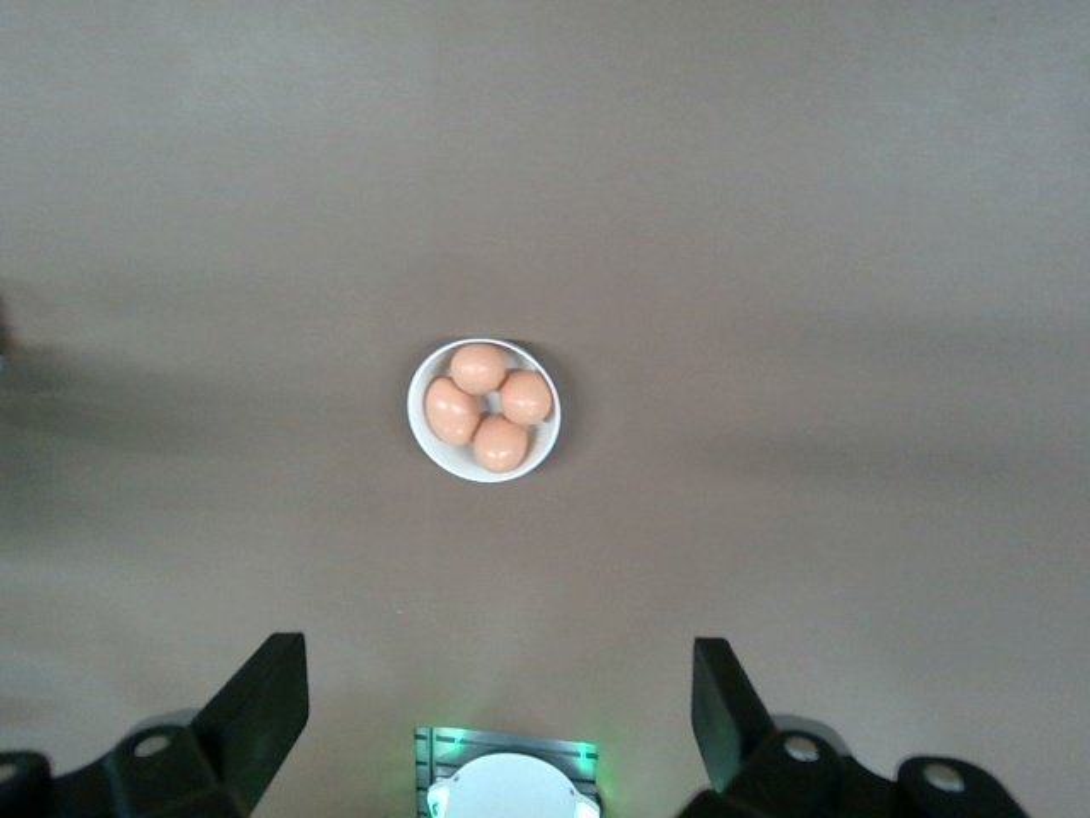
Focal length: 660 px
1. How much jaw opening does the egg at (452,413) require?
48 mm
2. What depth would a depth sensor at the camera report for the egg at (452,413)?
517 mm
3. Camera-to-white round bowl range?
538 mm
